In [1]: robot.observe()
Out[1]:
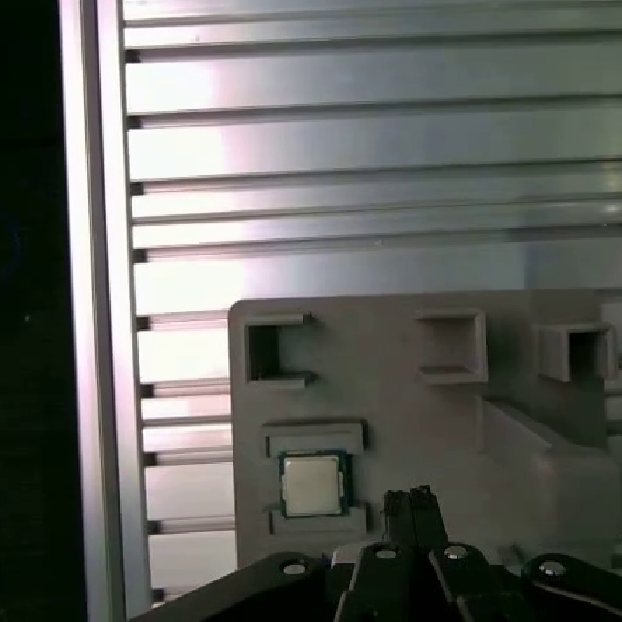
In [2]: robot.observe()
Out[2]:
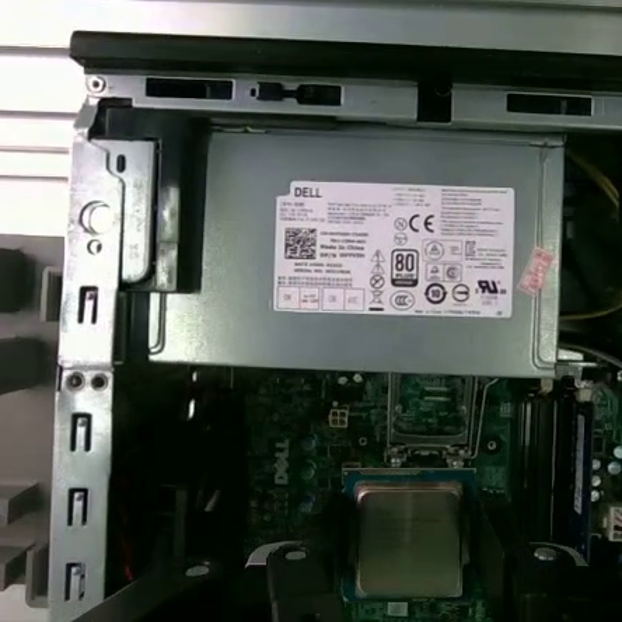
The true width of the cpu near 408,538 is 2.8 centimeters.
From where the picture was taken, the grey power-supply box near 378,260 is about 18.0 centimeters away.
